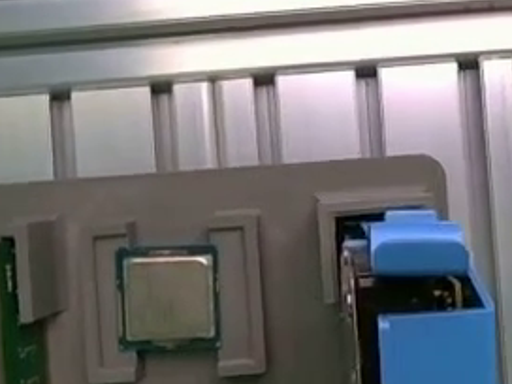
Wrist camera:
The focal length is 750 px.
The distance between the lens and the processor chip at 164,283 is 264 mm.
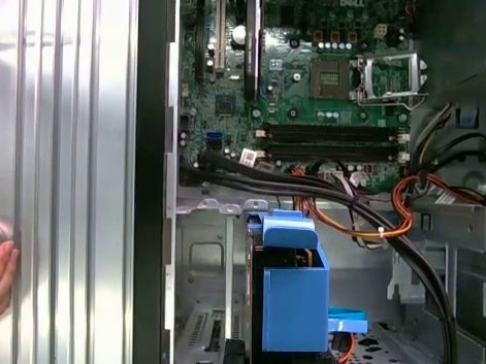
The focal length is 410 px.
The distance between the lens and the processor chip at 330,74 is 432 mm.
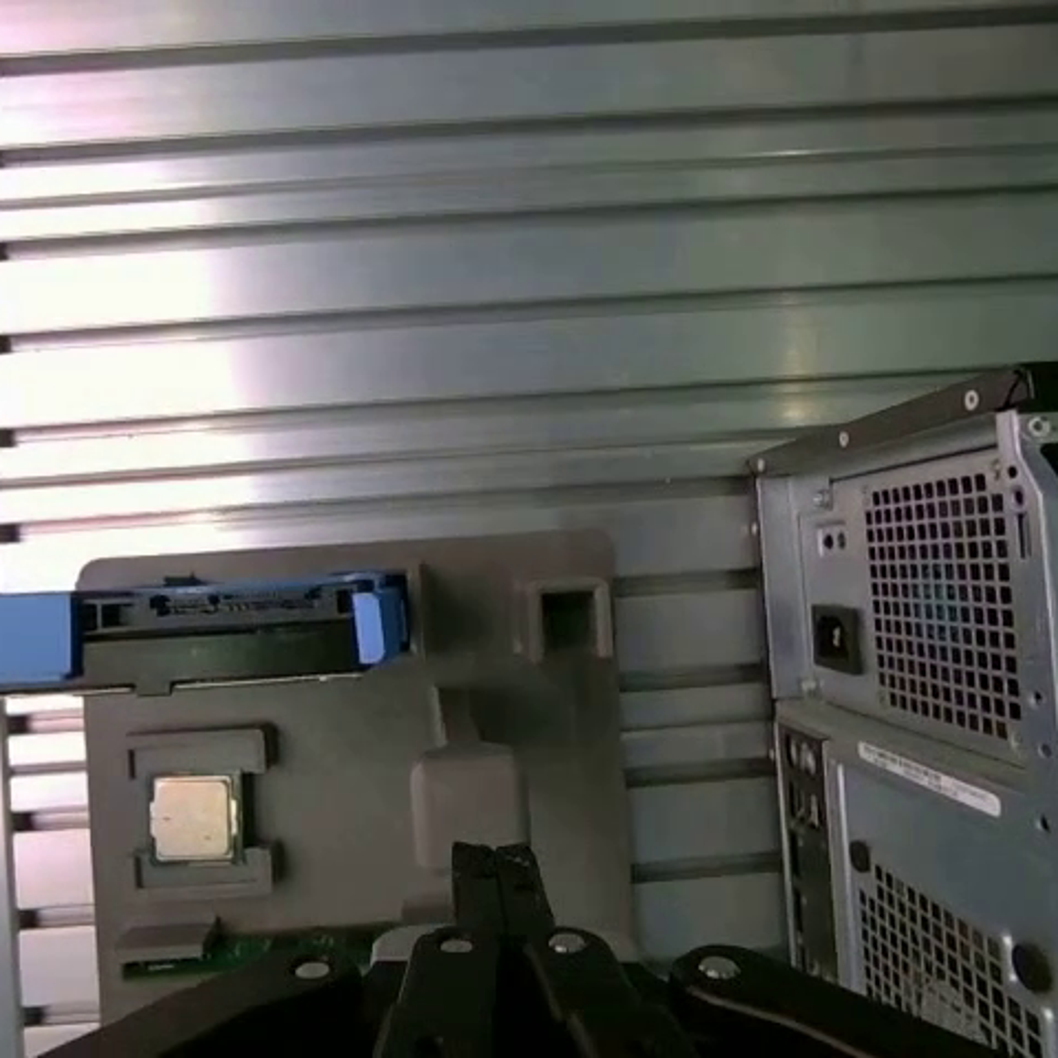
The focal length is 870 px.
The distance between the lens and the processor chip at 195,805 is 336 mm.
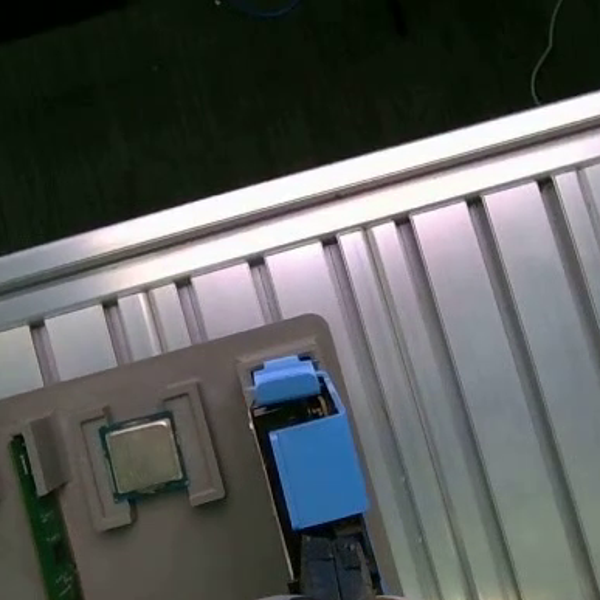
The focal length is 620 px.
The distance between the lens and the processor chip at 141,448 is 293 mm.
